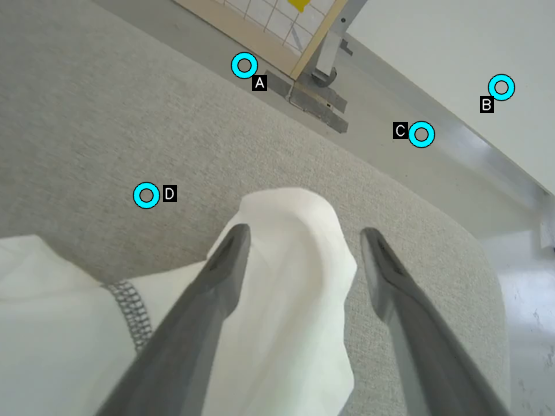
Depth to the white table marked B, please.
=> That's 70.3 cm.
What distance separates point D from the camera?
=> Point D sits about 15.4 cm away.
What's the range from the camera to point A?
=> Point A sits about 67.9 cm away.
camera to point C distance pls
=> It's 88.9 cm away.
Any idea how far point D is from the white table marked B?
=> About 91.4 cm apart.
